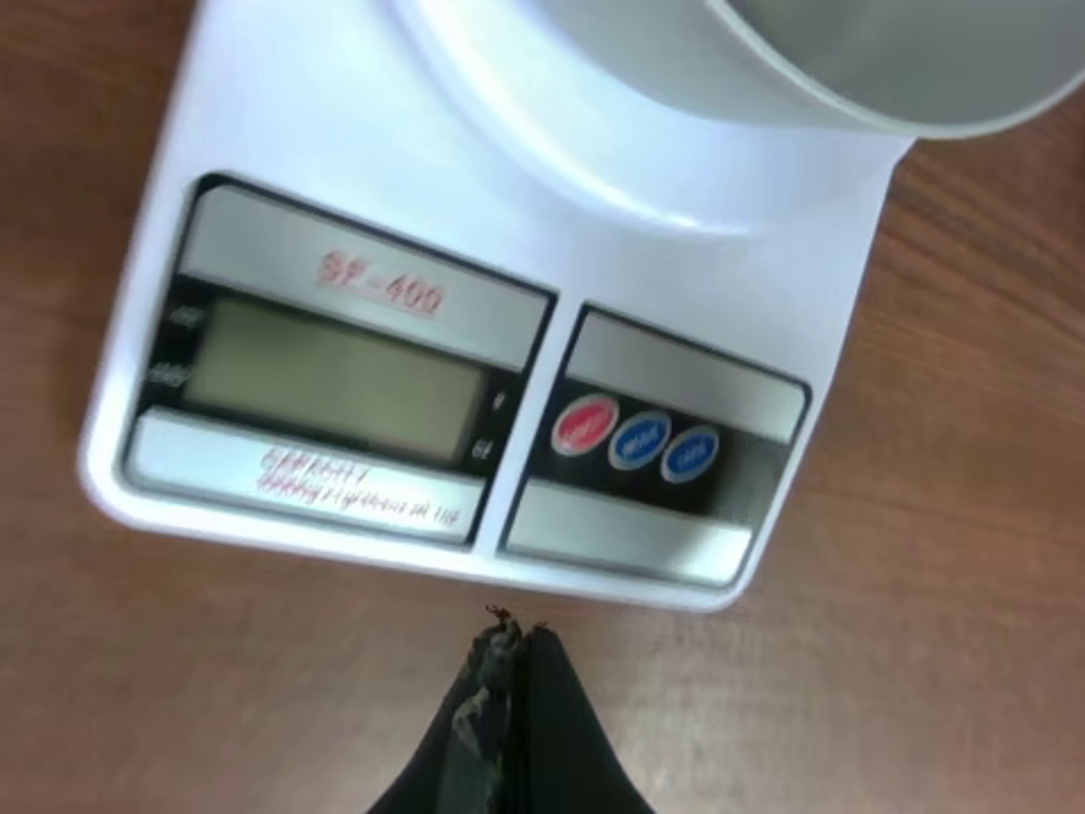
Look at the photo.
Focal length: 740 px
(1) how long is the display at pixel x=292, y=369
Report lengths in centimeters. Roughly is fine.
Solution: Maybe 5 cm.
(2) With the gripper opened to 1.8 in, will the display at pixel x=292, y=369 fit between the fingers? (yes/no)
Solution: Yes.
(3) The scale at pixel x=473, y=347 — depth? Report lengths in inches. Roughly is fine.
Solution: I'd say 6 in.
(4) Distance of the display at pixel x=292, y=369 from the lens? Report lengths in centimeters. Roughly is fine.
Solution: Its depth is about 13 cm.
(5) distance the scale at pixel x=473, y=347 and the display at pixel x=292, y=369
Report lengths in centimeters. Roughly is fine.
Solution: Estimated: 3 cm.
